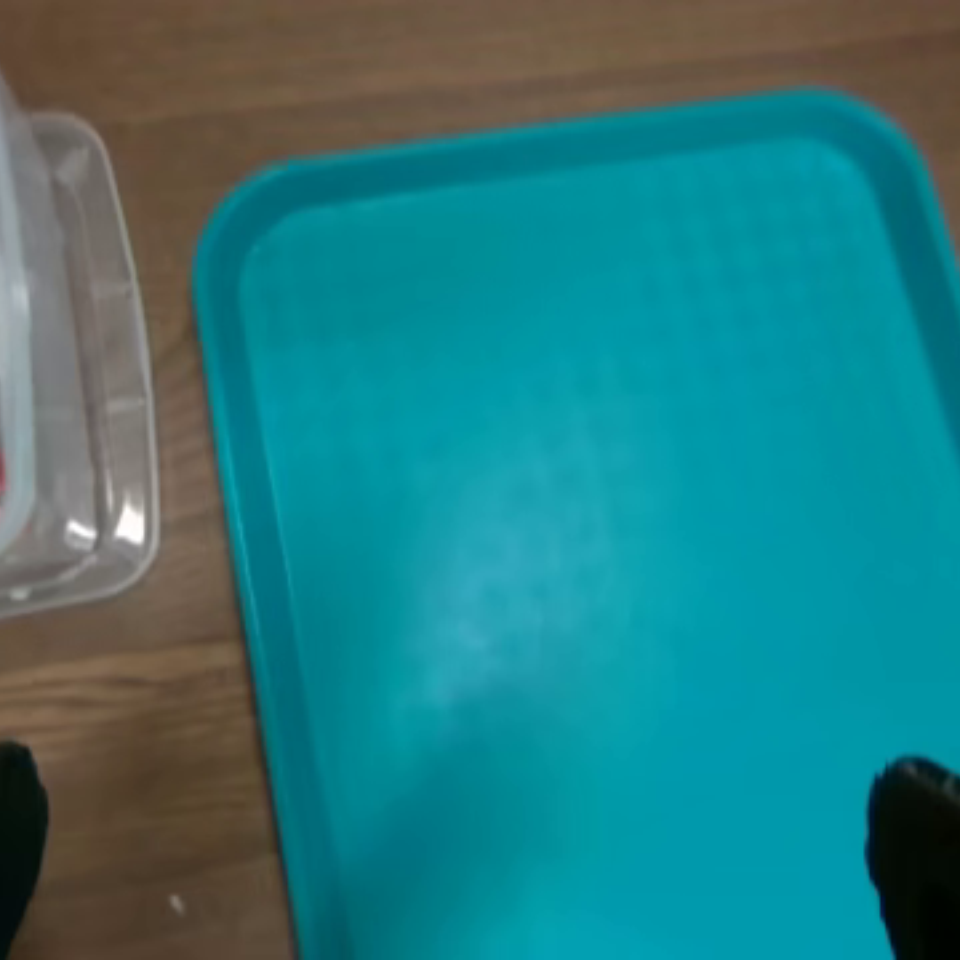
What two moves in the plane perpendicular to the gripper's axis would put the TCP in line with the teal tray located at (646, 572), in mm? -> You'd move 70 mm to the right and 103 mm down.
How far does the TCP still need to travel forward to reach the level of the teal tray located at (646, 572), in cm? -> 21.0 cm more.
